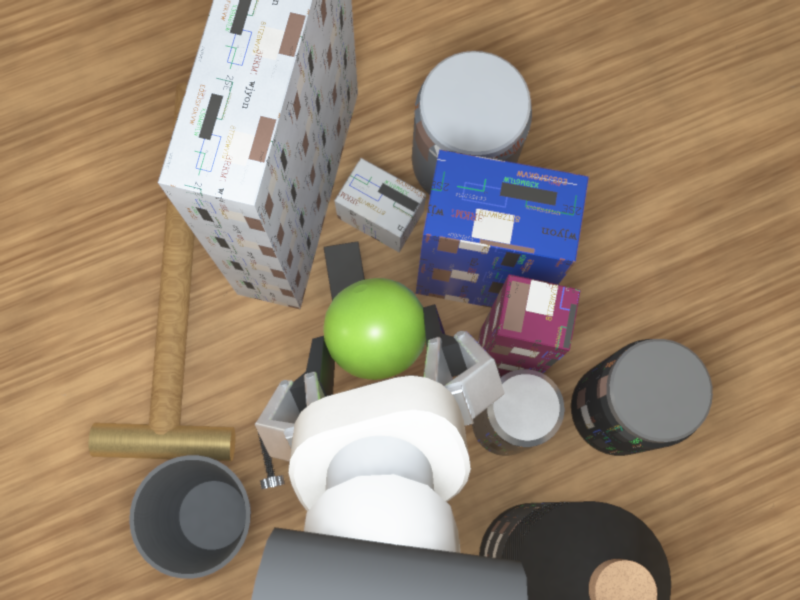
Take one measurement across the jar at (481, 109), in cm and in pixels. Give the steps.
Actual size ≈ 9.2 cm
Edges: (413, 135), (528, 92)
Size in pixels = sqrt((528 - 413)^2 + (135 - 92)^2) = 123 px
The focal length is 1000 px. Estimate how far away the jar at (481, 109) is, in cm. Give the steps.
Depth = focal length * actual size / size in pixels = 1000 * 9.2 / 123 = 74.8 cm
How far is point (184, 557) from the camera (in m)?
0.740
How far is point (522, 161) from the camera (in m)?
0.858
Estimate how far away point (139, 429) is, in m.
0.784
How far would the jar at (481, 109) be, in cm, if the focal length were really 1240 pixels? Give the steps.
Depth = focal length * actual size / size in pixels = 1240 * 9.2 / 123 = 92.7 cm
